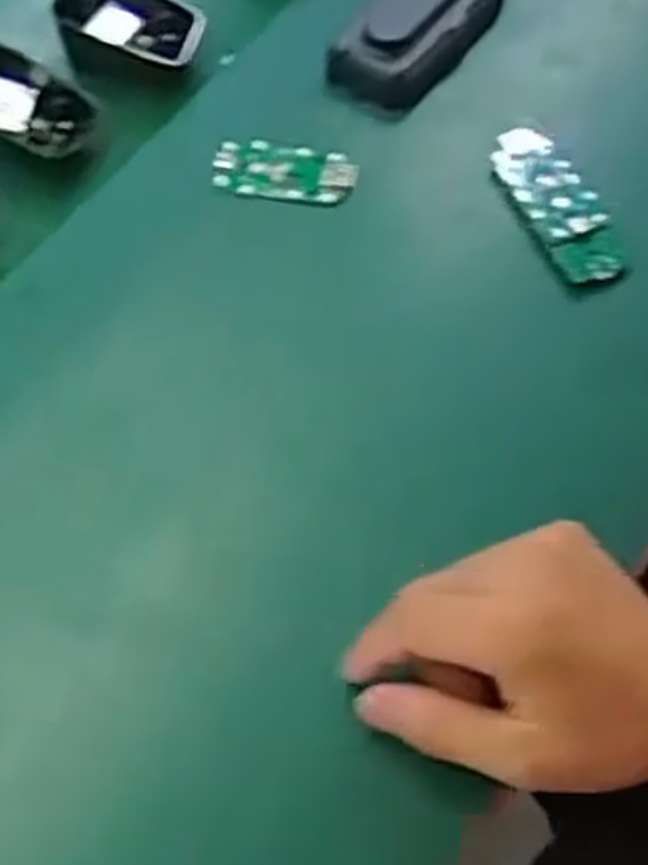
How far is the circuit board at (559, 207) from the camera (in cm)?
53.4
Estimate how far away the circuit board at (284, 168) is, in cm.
55.4
